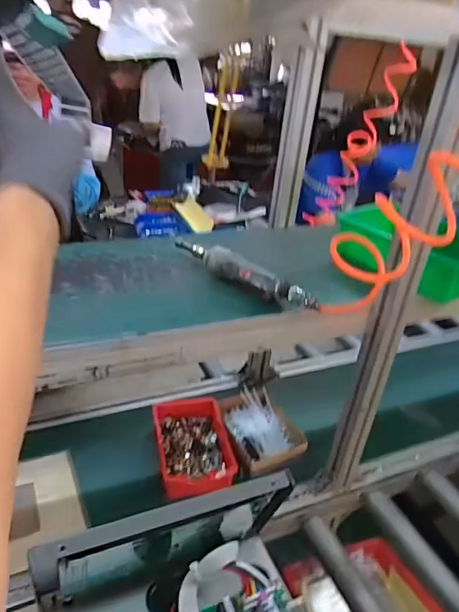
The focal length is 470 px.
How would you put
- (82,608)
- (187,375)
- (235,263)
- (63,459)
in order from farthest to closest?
(187,375) > (63,459) > (235,263) > (82,608)

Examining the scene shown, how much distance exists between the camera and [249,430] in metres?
0.987

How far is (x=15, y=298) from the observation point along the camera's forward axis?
255mm

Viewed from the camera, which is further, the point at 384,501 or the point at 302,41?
the point at 384,501

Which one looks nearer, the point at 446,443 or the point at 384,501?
the point at 384,501

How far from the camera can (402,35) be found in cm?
178.4

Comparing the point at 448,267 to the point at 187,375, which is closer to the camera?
the point at 448,267

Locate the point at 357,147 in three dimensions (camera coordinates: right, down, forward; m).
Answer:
(0.466, -0.576, 1.710)

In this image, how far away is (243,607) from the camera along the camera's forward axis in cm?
44.1

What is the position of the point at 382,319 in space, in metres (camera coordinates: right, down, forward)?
(0.231, 0.020, 0.711)

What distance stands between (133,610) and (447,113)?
0.643 meters

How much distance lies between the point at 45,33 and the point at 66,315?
0.354 meters

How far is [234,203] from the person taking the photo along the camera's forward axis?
1.892m

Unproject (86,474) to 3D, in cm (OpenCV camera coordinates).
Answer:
(-27.5, 32.4, 90.7)

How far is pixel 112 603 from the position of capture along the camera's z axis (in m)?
0.463

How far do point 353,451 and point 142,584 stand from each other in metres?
0.490

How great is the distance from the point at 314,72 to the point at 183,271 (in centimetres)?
42.5

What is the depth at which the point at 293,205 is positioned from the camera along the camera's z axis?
94.9cm

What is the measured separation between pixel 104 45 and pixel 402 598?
42.50 inches

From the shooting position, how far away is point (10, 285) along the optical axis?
0.256 meters

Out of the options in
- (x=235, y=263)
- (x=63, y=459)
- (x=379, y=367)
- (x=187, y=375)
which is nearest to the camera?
(x=235, y=263)

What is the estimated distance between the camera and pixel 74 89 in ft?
1.400

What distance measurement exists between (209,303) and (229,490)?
31.3 cm
